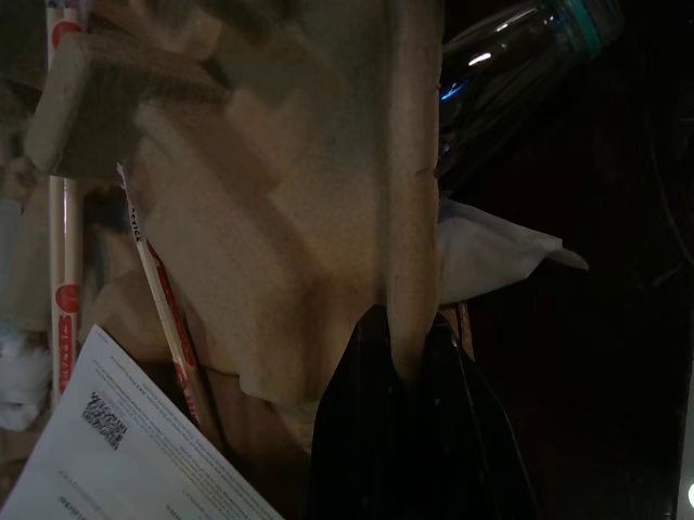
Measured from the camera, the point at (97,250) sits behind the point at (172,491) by 30 mm.
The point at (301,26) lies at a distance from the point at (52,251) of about 120 mm.
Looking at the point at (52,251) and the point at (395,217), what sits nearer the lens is the point at (395,217).
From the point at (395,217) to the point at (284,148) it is 55 mm.
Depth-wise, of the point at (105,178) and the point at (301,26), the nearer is the point at (301,26).
